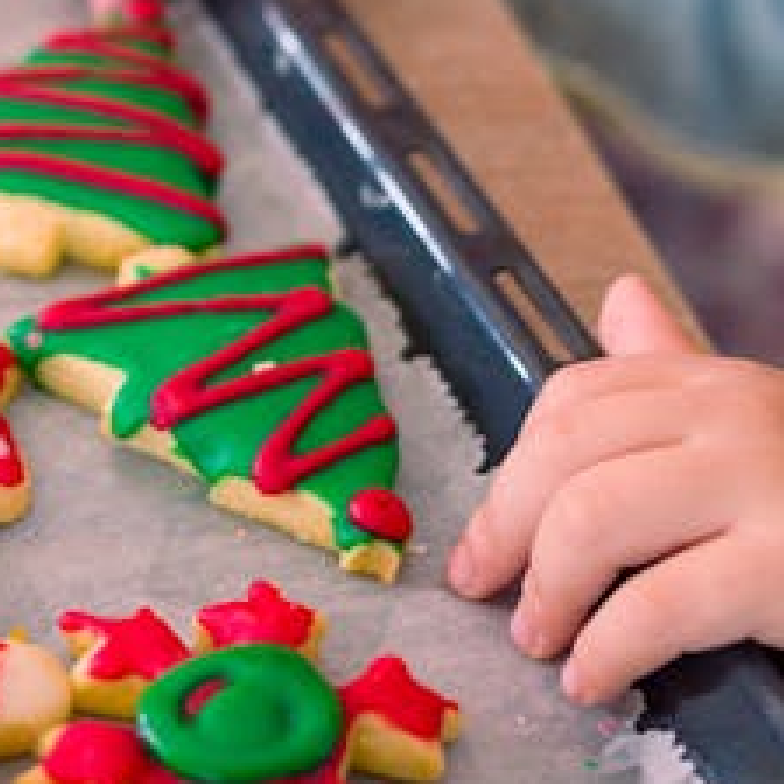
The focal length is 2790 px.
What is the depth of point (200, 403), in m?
0.700
